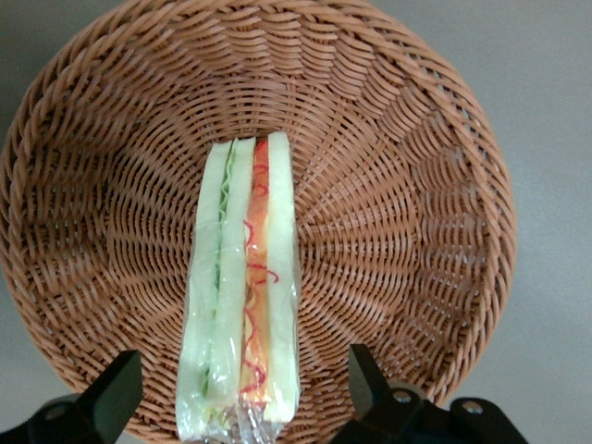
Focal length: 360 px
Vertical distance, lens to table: 24.6cm.
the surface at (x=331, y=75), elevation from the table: 2.5cm.
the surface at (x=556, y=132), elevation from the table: 0.0cm.
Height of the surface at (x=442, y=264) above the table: 3.1cm.
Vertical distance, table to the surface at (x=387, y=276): 1.7cm.
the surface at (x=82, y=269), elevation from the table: 2.5cm.
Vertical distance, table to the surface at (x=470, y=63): 0.0cm.
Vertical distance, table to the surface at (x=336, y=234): 1.6cm.
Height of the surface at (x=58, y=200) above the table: 3.4cm.
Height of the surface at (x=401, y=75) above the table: 5.2cm.
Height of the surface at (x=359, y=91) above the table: 2.4cm.
